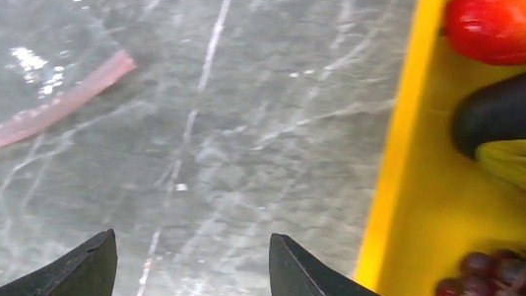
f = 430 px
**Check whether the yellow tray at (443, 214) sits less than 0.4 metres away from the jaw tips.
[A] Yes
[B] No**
[A] Yes

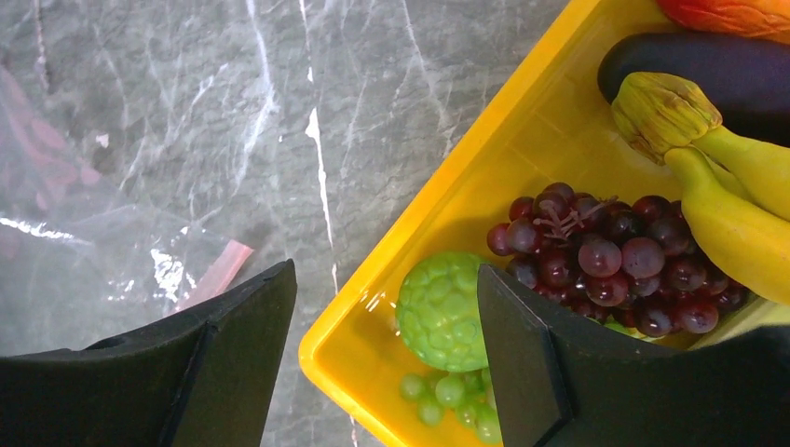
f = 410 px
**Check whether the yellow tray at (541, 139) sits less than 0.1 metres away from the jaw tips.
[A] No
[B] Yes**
[A] No

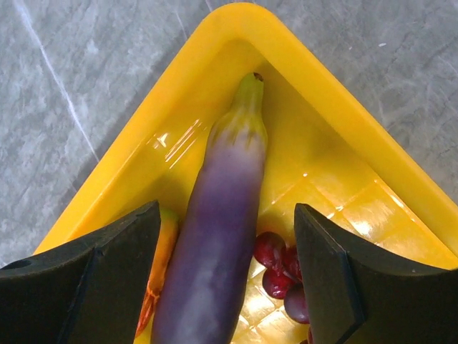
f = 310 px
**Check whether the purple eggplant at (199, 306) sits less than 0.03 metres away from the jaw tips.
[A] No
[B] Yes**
[A] No

